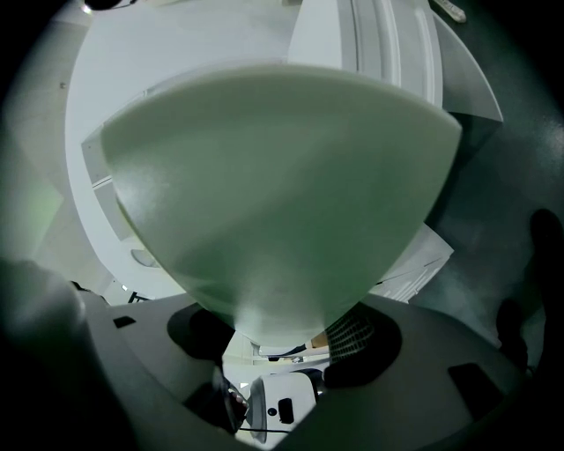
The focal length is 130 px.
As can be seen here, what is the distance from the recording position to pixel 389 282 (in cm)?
31.8
